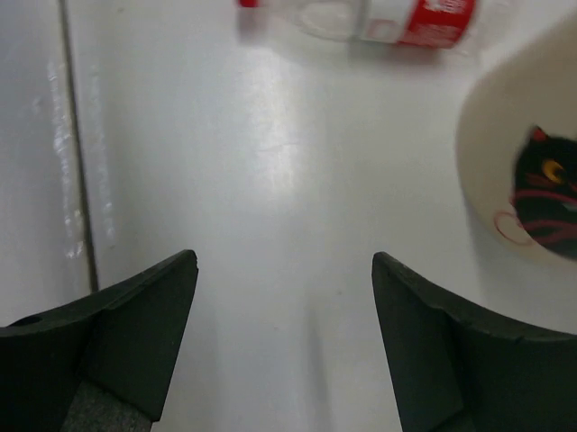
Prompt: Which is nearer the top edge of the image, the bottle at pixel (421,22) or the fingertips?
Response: The bottle at pixel (421,22) is nearer the top of the image than the fingertips.

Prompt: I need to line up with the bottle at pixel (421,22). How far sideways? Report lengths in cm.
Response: Something like 10.3 centimetres right.

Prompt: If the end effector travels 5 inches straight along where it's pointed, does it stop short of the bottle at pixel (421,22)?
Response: Yep.

